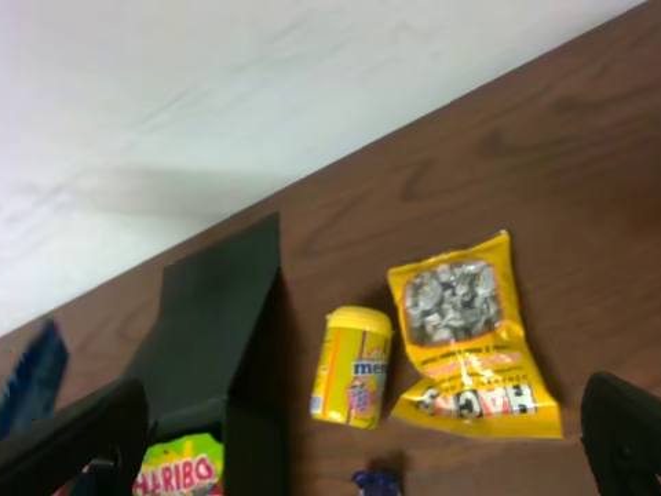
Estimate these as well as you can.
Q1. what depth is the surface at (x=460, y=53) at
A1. The depth is 45.3 centimeters.

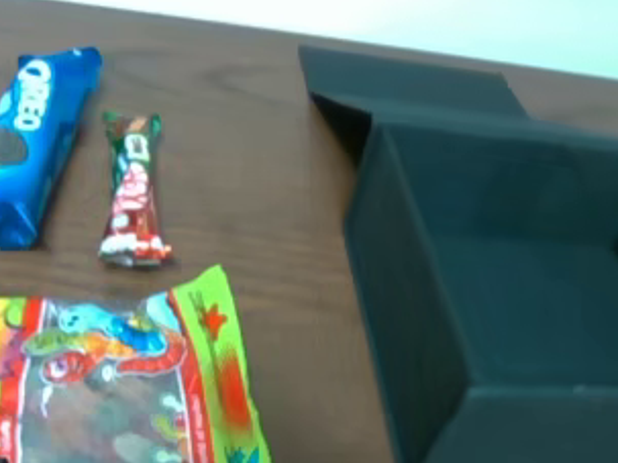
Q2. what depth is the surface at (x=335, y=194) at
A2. The depth is 44.2 centimeters.

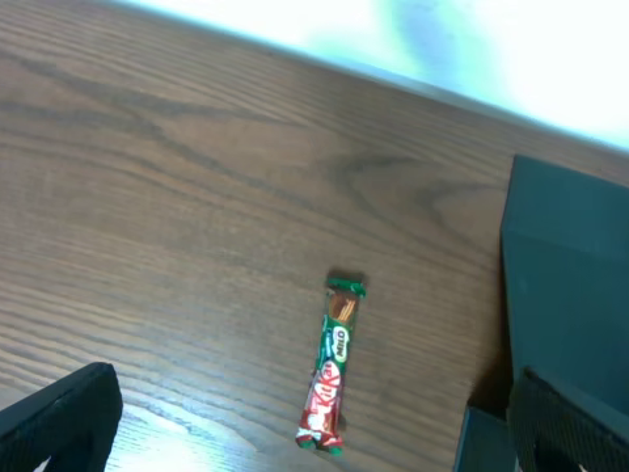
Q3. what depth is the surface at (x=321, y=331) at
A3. The depth is 36.8 centimeters.

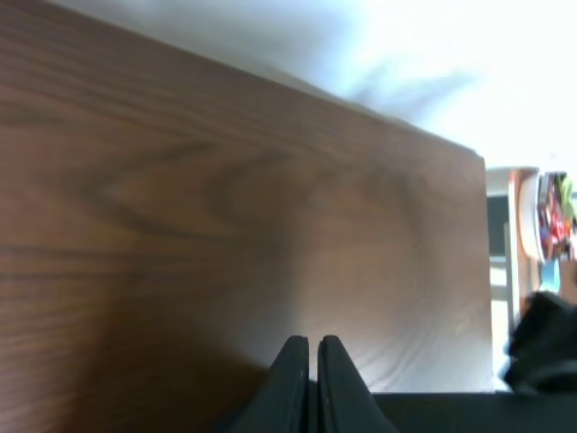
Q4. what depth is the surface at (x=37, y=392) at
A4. The depth is 21.3 centimeters.

